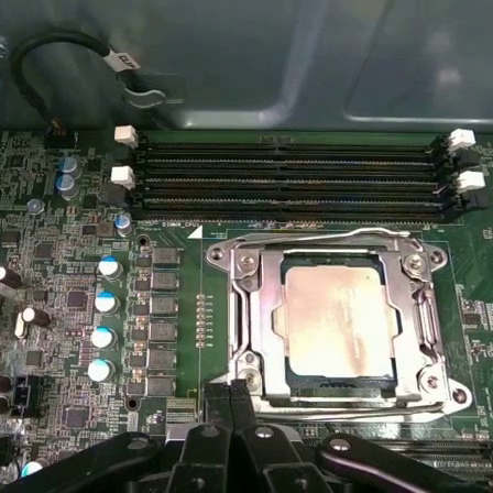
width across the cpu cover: 4.9cm
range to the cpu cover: 16.8cm
